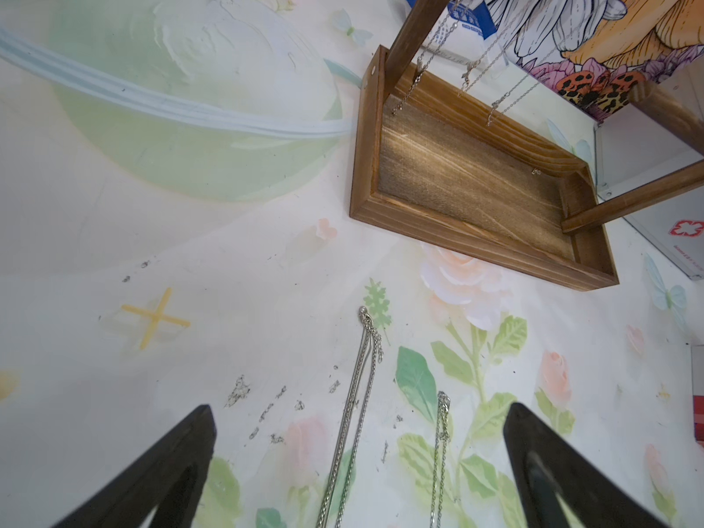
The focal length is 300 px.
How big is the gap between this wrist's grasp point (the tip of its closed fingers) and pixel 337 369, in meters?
0.11

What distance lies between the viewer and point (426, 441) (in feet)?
0.69

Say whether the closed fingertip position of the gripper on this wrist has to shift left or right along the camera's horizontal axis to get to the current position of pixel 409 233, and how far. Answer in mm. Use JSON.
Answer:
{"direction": "right", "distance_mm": 45}

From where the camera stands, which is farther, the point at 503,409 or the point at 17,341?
the point at 503,409

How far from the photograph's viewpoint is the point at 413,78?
10.45 inches

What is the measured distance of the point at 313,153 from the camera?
0.24 metres

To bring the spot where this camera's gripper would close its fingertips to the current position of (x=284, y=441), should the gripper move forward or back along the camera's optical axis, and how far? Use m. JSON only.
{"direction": "forward", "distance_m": 0.080}

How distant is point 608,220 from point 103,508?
16.88 inches

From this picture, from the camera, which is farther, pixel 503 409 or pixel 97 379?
pixel 503 409

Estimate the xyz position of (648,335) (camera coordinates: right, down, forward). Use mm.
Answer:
(385, 87, 371)

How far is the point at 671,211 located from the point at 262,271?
0.56 metres

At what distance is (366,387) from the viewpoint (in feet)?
0.67

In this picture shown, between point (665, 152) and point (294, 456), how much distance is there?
53.1cm

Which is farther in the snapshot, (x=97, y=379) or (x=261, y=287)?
(x=261, y=287)

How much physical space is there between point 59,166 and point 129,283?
7.4cm

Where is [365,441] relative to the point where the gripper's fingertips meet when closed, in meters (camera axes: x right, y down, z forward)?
(0.005, 0.059, 0.097)

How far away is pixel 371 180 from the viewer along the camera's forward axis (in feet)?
0.70

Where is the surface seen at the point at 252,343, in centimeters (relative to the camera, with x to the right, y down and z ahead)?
(-6.0, 4.5, 18.4)

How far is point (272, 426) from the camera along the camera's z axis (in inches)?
6.93

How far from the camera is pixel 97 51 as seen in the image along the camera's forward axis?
197 mm

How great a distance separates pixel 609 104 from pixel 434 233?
0.55 metres

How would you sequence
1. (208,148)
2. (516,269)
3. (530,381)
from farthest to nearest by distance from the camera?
1. (516,269)
2. (530,381)
3. (208,148)

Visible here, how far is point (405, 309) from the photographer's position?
235 millimetres

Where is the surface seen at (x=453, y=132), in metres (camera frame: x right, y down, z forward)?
(0.113, -0.138, 0.322)

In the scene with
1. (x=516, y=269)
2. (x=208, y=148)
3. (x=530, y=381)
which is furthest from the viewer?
(x=516, y=269)

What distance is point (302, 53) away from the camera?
0.27 metres

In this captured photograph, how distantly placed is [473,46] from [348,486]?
43.8 centimetres
